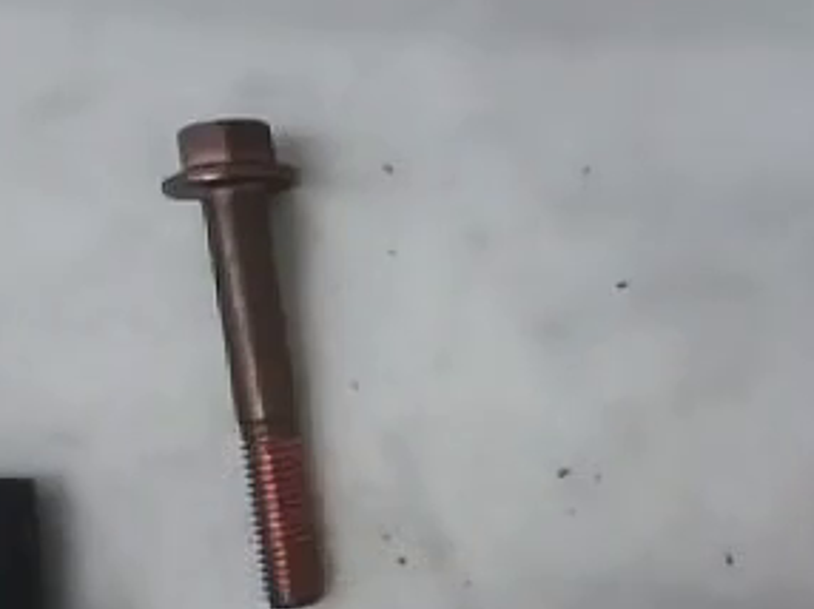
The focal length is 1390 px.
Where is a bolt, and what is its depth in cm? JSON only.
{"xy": [229, 172], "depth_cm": 20.9}
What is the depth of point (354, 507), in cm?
22.5
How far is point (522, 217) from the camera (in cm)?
22.2
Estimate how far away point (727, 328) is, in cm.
22.0
